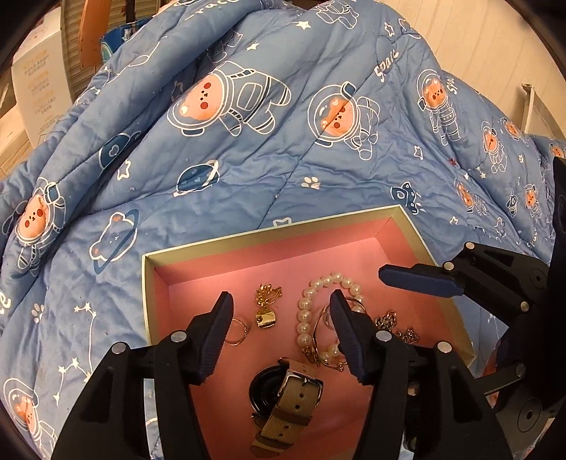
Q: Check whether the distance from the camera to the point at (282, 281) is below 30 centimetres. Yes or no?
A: yes
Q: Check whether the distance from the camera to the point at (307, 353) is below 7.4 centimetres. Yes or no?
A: no
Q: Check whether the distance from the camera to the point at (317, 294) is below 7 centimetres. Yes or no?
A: no
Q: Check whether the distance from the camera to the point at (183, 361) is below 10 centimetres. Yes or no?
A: yes
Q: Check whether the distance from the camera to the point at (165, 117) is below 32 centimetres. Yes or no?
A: yes
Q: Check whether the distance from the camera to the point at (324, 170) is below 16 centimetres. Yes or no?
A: no
